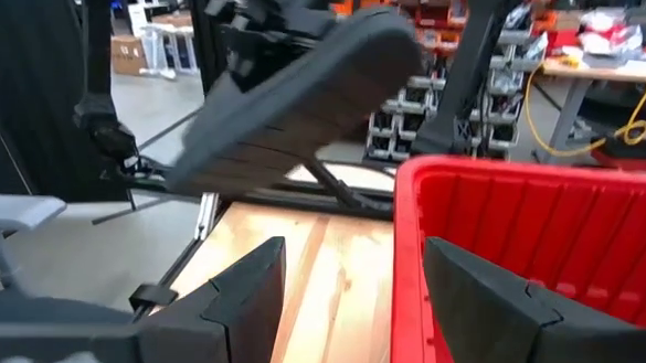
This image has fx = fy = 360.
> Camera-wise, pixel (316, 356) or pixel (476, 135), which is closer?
Pixel (316, 356)
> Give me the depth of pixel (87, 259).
166 cm
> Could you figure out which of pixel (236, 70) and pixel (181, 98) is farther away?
Pixel (181, 98)
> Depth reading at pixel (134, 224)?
190 cm
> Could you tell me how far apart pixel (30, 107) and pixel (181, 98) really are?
202 cm
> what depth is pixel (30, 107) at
170 cm
